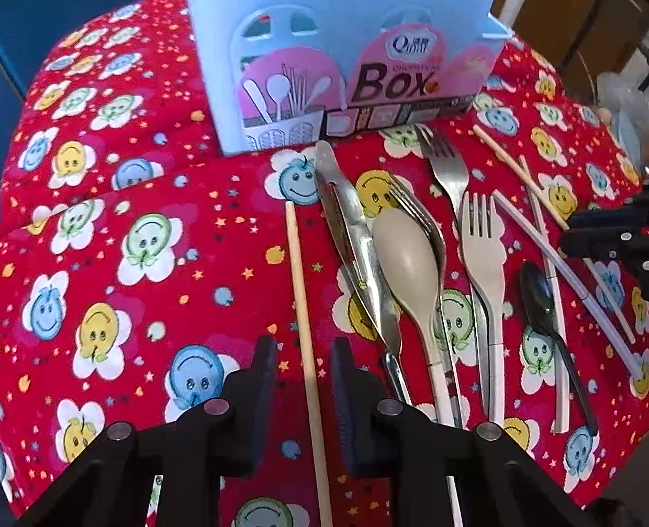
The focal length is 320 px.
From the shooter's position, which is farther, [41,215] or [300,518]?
[41,215]

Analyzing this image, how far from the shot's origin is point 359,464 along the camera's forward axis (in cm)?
6.3

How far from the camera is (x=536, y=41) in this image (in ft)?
2.694

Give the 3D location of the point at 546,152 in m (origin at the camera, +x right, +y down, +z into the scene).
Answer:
(0.173, -0.085, 0.196)

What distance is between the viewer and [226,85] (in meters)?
0.127

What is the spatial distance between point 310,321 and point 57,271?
14.3cm

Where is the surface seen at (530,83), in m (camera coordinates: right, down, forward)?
(0.228, -0.193, 0.258)

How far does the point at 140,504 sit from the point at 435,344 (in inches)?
5.03

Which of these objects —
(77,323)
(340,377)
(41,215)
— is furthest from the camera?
(41,215)

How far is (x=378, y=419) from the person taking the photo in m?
0.074

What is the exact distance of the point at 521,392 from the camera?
0.133 meters

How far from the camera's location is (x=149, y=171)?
0.179 metres

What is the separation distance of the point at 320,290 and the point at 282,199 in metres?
0.051

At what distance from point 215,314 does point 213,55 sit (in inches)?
4.51

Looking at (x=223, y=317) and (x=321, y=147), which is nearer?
(x=223, y=317)

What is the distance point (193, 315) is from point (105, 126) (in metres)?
0.154

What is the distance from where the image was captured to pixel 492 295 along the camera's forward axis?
0.468ft

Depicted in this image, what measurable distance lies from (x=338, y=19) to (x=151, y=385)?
17.9 centimetres

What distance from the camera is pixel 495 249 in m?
0.158

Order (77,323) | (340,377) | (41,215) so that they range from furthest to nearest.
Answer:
(41,215), (77,323), (340,377)

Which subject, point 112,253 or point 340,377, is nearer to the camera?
point 340,377

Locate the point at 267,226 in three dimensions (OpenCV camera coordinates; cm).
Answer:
(-2.8, -1.8, 15.6)

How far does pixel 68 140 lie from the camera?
0.164 metres
